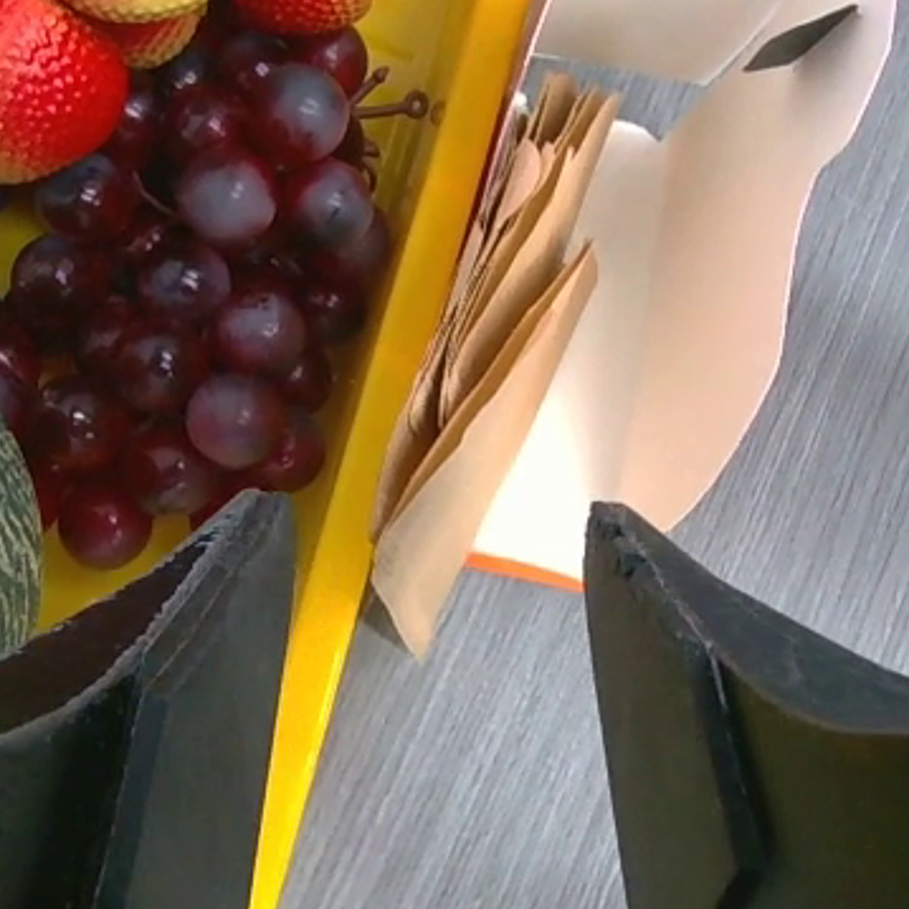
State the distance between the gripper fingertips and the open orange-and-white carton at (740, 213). 4.7 in
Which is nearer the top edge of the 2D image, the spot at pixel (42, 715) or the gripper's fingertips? the gripper's fingertips
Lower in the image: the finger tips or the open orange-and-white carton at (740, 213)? the finger tips
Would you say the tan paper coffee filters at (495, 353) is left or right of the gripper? right
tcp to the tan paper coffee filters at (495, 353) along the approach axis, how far 1.4 in
